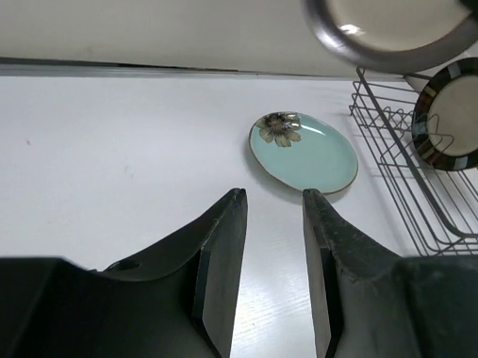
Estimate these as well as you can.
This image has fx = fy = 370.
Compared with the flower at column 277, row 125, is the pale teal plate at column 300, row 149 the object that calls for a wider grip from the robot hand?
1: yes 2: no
1
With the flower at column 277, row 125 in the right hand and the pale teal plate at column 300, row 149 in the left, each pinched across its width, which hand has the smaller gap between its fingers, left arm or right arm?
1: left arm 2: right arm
2
